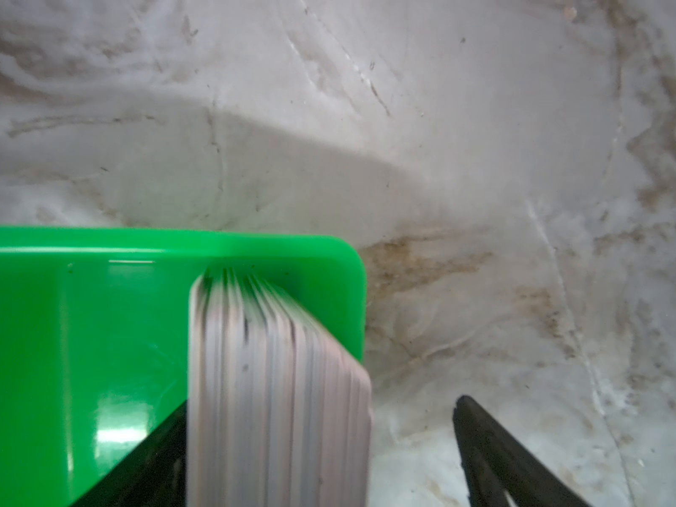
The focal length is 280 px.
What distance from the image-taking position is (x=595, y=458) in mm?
121

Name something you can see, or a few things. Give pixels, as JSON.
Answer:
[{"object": "small green tray", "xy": [41, 307]}, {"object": "credit cards", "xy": [277, 385]}]

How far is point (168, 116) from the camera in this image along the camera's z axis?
0.10 m

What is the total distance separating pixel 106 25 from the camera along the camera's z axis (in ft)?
0.33

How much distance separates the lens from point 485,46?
108 mm

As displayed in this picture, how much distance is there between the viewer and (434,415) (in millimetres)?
116

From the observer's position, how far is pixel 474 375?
0.381 ft

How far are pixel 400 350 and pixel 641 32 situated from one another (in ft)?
0.48

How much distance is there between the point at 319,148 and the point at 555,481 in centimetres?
10.9

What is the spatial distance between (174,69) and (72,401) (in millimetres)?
119

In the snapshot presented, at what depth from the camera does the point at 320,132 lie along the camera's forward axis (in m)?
0.11

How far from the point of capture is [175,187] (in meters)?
0.11

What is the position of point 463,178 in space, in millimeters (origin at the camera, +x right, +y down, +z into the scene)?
(48, -27, 111)

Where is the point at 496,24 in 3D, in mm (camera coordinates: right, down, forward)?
(60, -81, 108)

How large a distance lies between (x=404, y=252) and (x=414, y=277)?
0.01 m
